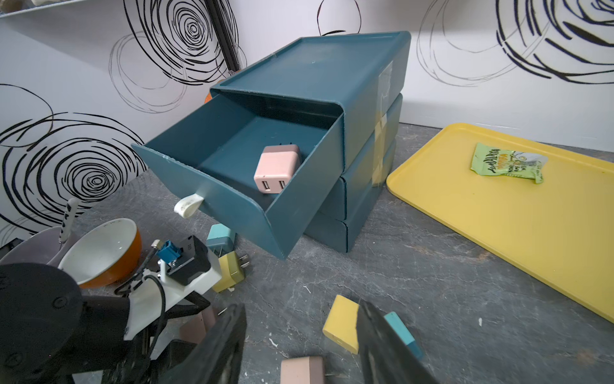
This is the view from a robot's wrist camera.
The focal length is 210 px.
<question>If we want the gripper farther from the dusty pink cube-shaped plug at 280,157, do we nudge it right or left?
A) right
B) left</question>
<answer>A) right</answer>
<question>Does shifting the gripper rightward move it away from the top drawer at 348,69?
A) Yes
B) No</question>
<answer>B) No</answer>
<question>In the photo, compared with the dusty pink cube-shaped plug, is the top drawer at 348,69 down or up?
A) up
B) down</question>
<answer>A) up</answer>
